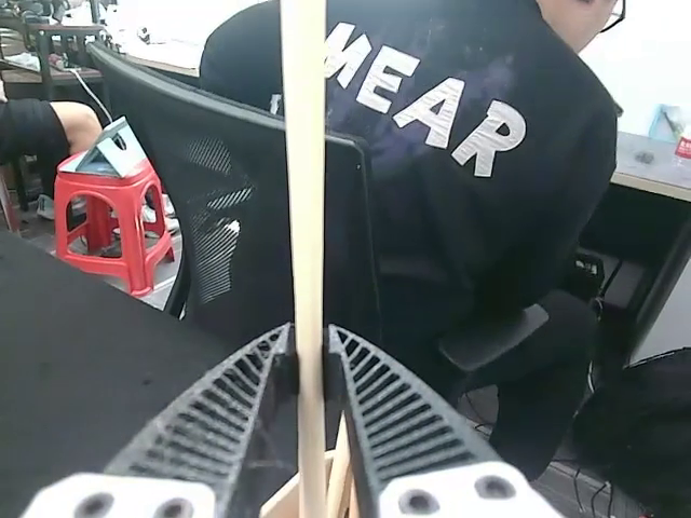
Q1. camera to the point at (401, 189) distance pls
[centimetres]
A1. 54.0

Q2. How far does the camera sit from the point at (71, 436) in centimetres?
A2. 33.9

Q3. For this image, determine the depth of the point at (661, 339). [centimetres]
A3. 128.8

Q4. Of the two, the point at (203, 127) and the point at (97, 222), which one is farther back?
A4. point at (97, 222)

